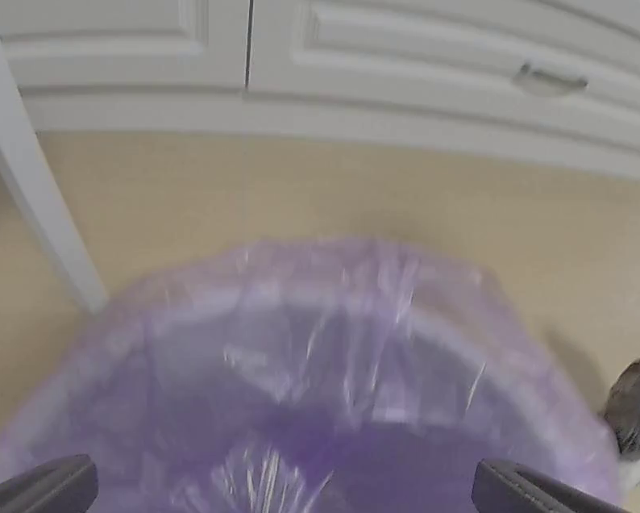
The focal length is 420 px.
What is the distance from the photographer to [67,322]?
1.217 feet

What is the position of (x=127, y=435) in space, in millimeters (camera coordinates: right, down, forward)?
(-77, 73, 151)

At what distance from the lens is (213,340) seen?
158 millimetres

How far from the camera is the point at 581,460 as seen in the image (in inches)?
5.60

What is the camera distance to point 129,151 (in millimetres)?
519

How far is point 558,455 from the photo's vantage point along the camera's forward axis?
14.4 cm

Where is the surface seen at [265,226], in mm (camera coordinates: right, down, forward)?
(-63, -36, 486)

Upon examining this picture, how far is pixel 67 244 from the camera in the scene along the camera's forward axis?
29.2 centimetres

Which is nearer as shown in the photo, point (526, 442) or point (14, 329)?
point (526, 442)

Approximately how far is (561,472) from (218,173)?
1.580ft

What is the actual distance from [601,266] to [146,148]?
0.667 metres

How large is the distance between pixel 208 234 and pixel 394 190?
0.830 ft

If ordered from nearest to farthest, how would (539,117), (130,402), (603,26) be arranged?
(130,402) → (603,26) → (539,117)

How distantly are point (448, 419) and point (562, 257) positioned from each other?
480 millimetres

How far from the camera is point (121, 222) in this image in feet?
1.485

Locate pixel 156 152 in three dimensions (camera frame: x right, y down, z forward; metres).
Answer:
(-0.217, -0.141, 0.525)

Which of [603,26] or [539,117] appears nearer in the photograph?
[603,26]

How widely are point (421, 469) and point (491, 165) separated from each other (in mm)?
556

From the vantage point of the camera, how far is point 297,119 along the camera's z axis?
1.825 feet

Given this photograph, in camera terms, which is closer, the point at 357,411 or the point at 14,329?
the point at 357,411

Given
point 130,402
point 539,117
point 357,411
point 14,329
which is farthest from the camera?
point 539,117

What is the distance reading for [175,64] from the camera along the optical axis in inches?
17.89

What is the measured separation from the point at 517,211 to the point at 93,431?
0.595 meters
